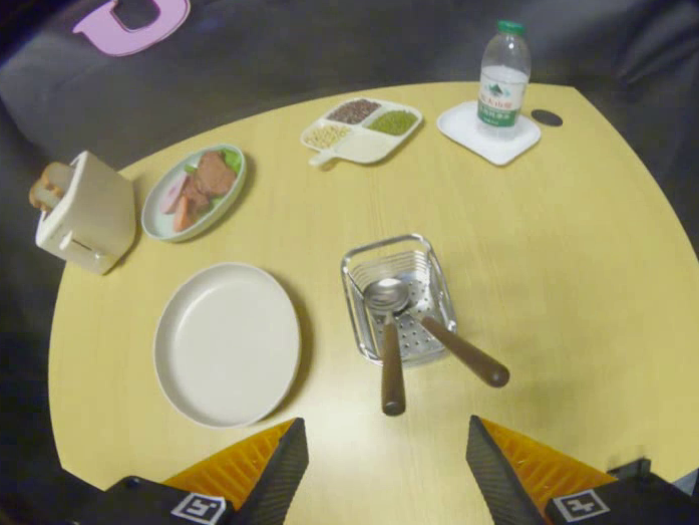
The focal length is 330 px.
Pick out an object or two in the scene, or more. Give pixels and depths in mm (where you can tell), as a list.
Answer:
- wire cutlery holder [398, 296]
- fork [458, 347]
- small dark disc [547, 117]: 473 mm
- water bottle [502, 81]
- white plate [227, 343]: 360 mm

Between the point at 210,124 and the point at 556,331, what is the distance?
837 mm

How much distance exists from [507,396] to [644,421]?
18.9 cm

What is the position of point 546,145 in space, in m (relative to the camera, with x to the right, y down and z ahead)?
(0.306, -0.234, 0.436)

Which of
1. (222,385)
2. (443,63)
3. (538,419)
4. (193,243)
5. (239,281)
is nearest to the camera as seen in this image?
(538,419)

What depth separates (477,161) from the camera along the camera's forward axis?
43.8cm

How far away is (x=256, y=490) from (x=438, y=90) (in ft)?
2.346

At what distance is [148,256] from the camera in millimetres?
474

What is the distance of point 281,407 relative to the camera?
313 millimetres

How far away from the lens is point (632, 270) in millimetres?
307

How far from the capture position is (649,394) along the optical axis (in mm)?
228

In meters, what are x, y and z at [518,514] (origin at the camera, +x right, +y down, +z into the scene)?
(0.046, 0.081, 0.056)

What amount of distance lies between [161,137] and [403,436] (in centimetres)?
89.6

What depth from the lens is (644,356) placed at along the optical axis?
0.252 m

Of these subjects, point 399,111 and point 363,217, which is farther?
point 399,111

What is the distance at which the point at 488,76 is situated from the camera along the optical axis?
13.40 inches

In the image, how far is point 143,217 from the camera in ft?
1.610

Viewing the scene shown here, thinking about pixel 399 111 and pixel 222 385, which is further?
pixel 399 111
